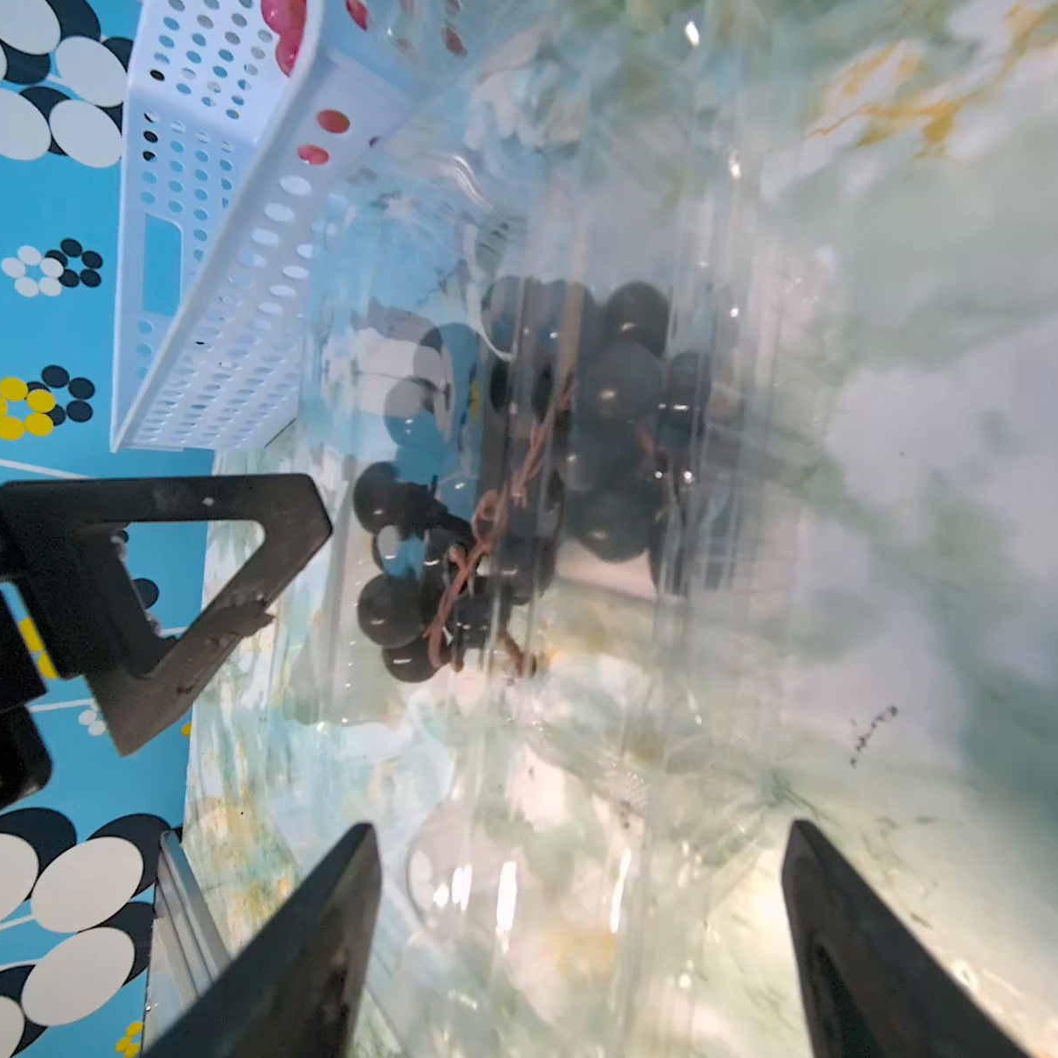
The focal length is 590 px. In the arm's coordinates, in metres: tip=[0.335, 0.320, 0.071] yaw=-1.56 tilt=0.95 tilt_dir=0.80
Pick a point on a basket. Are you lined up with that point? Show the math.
Basket: pixel (215, 302)
Going straight down, the gripper lands at: (751, 782)
Error right in the picture: about -0.179 m
Error up in the picture: about 0.148 m
Picture right, in the arm's axes = (cos(yaw), sin(yaw)) = (cos(-1.56), sin(-1.56)) = (0.011, -1.000)
Picture up, in the arm's axes = (-sin(yaw), cos(yaw)) = (1.000, 0.011)
Move = error right * picture right + error up * picture up = -0.179 * (0.011, -1.000) + 0.148 * (1.000, 0.011) = (0.146, 0.181) m
Goal = tip + move = (0.335, 0.320) + (0.146, 0.181) = (0.481, 0.501) m
Length of the move = sqrt(0.146^2 + 0.181^2) = 0.233 m
Lined up (within 0.02 m)? 0.233 >= 0.02, so no
